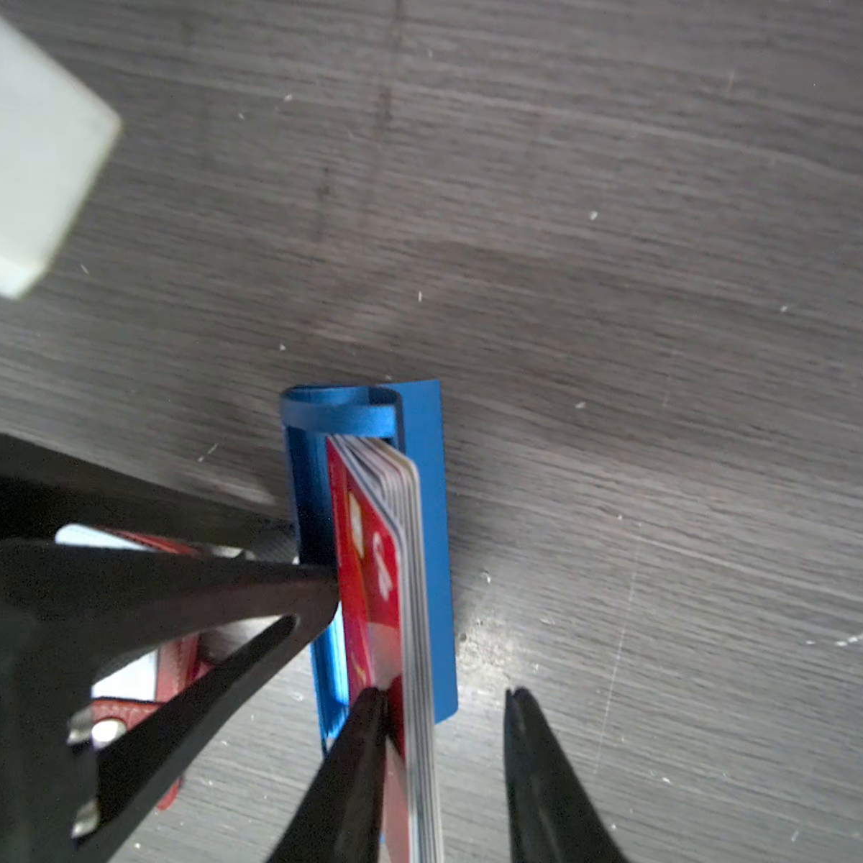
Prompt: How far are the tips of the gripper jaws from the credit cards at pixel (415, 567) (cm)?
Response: 2.9

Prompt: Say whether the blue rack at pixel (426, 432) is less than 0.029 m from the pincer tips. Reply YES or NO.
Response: NO.

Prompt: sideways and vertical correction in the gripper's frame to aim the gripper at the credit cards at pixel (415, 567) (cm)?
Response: left by 0.6, up by 2.8

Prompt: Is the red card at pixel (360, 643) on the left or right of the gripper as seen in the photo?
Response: left

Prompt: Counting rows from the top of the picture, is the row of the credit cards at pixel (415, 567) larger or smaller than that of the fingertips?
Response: Smaller.

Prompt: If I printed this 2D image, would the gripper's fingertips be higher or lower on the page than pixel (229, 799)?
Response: Higher.

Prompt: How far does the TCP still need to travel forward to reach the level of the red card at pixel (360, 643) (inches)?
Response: 0.6

